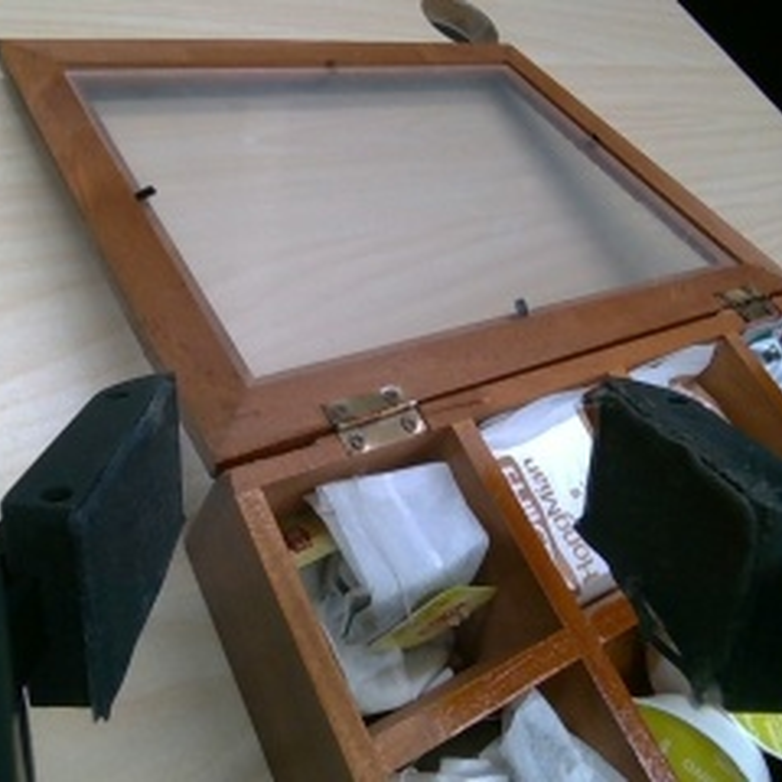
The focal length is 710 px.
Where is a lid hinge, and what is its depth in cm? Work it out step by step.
Pixel: (373, 418)
Endpoints: (367, 396), (385, 445)
Size in pixels = sqrt((385 - 367)^2 + (445 - 396)^2) = 52 px
Real size ≈ 1.4 cm
Depth = focal length * real size / size in pixels = 710 * 1.4 / 52 = 19.1 cm
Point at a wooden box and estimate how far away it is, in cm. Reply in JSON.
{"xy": [379, 187], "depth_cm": 30.4}
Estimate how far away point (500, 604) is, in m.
0.178
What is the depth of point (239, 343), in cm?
23.6
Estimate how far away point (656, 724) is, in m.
0.168
